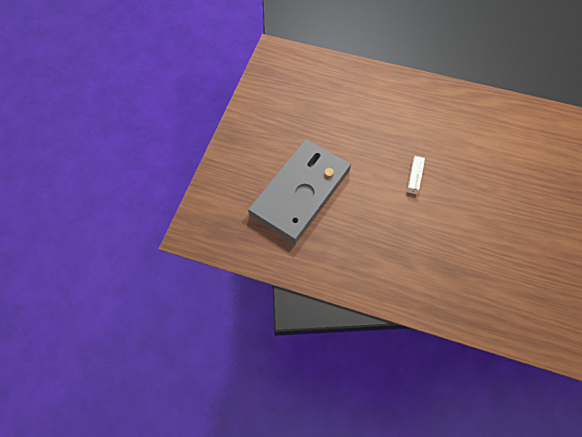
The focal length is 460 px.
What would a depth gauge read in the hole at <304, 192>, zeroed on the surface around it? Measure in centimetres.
0.5

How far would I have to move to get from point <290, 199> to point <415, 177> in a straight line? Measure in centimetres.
17.6

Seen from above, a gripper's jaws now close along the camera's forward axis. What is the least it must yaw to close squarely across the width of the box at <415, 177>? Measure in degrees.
74

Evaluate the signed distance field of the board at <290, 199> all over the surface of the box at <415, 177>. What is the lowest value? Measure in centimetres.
8.4

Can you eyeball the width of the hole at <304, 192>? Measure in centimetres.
2.6

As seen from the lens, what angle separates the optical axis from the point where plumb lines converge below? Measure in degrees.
26

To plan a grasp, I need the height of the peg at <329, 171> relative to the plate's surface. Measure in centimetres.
0.6

